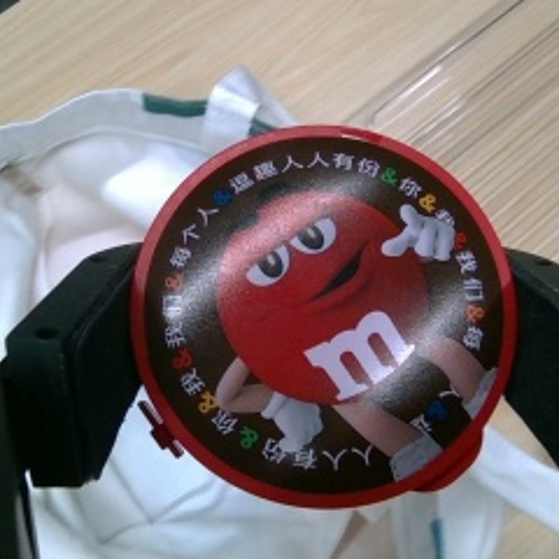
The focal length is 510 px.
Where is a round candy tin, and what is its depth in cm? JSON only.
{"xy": [324, 292], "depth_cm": 7.5}
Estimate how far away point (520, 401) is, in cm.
8.5
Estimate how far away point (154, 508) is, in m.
0.274
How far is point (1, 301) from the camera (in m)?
0.255
